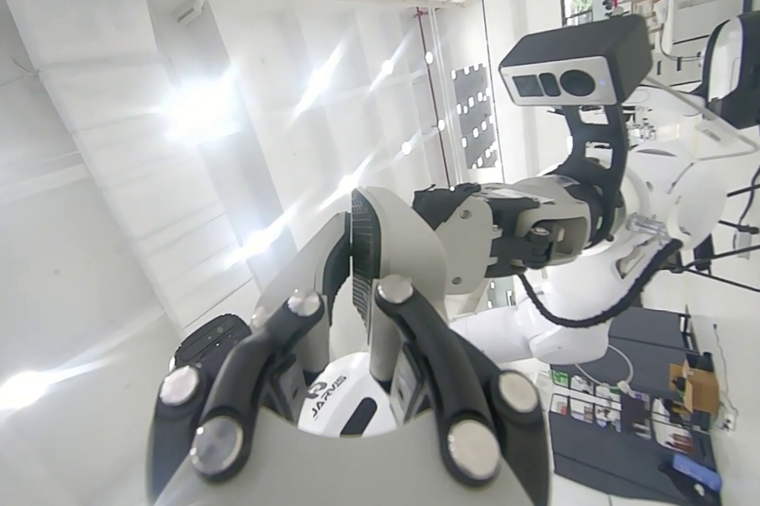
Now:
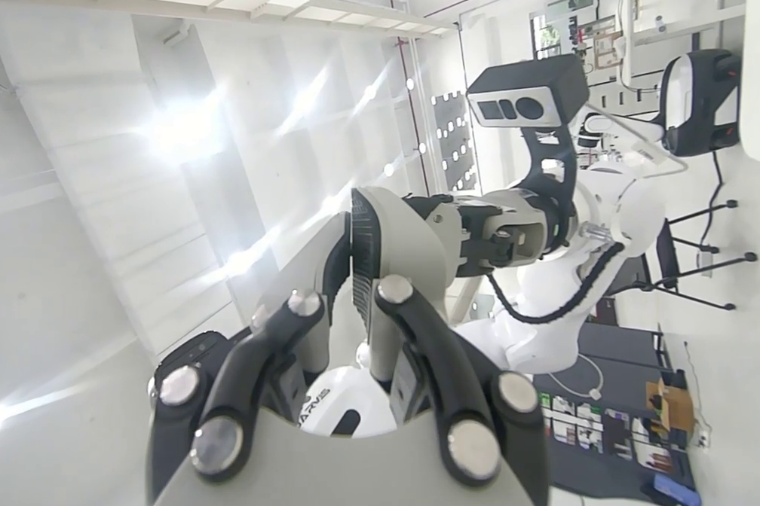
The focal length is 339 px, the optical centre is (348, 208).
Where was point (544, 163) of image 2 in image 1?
[588, 146]
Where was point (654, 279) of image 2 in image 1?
[686, 261]
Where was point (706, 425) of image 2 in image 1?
[732, 409]
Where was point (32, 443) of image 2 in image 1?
[73, 408]
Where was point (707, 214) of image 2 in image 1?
[748, 193]
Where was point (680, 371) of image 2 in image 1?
[707, 354]
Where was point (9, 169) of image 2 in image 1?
[37, 152]
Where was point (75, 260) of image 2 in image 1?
[104, 239]
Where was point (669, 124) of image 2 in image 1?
[712, 95]
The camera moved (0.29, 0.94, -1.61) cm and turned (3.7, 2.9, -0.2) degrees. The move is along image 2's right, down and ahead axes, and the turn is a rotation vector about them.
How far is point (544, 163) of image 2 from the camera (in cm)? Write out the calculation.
Match in image 1: (588, 146)
Lens distortion: small
Corrected for the turn = (588, 146) rotated by (-3.7, -2.9, 0.2) degrees = (561, 171)
Shift in x = 561 - 544 = 17 px
Pixels from centre = 561 - 348 = 213 px
Depth = (focal length × move right - pixels from centre × move ahead) / shift = (339 × 0.29 - 213 × (-1.61)) / 17 = (98.31 - (-342.93)) / 17 = 441.24 / 17 = 26.0 cm
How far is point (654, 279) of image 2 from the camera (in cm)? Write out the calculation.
Match in image 1: (686, 261)
Lens distortion: small
Corrected for the turn = (686, 261) rotated by (-3.7, -2.9, 0.2) degrees = (657, 282)
Shift in x = 657 - 654 = 3 px, too small to triangulate
Estimated depth ≈ 209.6 cm
